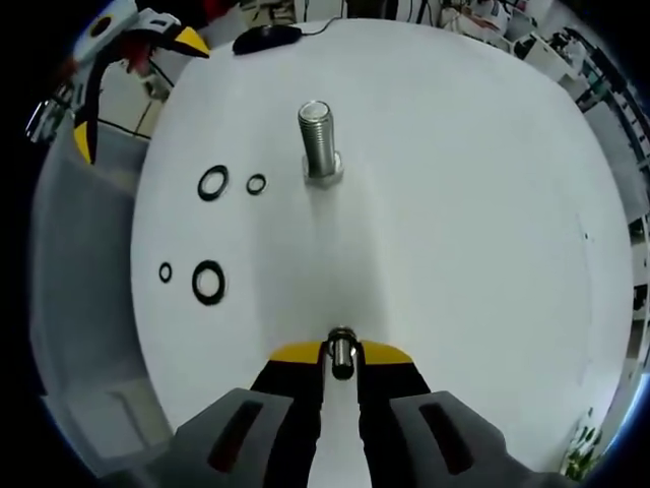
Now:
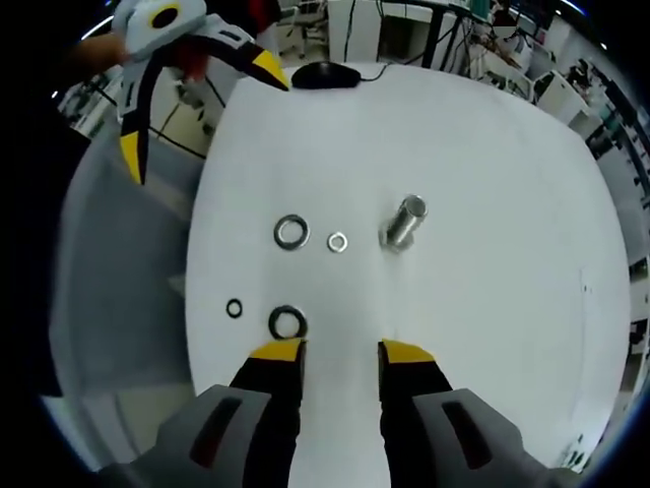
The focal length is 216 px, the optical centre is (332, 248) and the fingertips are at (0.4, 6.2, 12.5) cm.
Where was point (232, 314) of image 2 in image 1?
[163, 279]
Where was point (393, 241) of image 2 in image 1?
[319, 173]
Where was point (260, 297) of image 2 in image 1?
[187, 256]
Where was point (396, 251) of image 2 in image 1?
[324, 186]
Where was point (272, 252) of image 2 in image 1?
[196, 206]
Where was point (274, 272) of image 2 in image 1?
[199, 227]
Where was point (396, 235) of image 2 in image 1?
[319, 164]
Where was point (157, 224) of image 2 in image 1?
[114, 208]
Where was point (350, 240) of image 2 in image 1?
[271, 179]
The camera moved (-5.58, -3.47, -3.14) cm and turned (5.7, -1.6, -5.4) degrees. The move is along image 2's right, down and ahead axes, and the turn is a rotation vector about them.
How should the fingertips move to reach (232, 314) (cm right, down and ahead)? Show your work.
Match in image 1: (163, 279)
Lens distortion: too large to triangulate
Depth by eye ≈ 18.3 cm
Right of the camera ≈ -9.5 cm
Down from the camera ≈ 6.3 cm
Offset = (right, down, depth) − fingertips = (-9.5, 6.3, 18.3) − (0.4, 6.2, 12.5) = (-9.9, 0.1, 5.8) cm
Would closing now pinch that exact spot? no
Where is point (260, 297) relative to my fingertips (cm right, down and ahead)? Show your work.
Match in image 1: (187, 256)
Lens distortion: too large to triangulate
Depth by eye ≈ 18.8 cm
Right of the camera ≈ -6.6 cm
Down from the camera ≈ 4.5 cm
Offset = (right, down, depth) − fingertips = (-6.6, 4.5, 18.8) − (0.4, 6.2, 12.5) = (-7.0, -1.7, 6.3) cm
Would closing now pinch that exact spot? no
